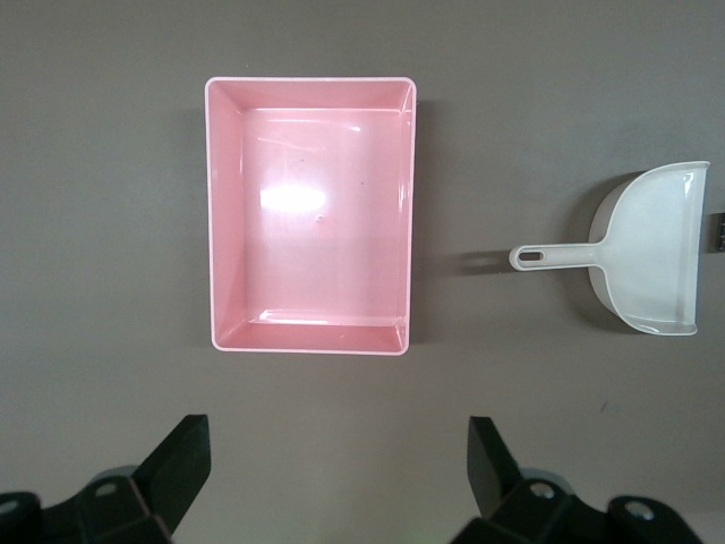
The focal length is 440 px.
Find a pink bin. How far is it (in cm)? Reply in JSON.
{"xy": [310, 153], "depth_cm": 59.9}
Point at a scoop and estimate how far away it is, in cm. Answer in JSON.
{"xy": [640, 254], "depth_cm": 60.3}
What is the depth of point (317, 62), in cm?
58.6
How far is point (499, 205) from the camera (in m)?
0.604
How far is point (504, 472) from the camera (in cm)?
11.5
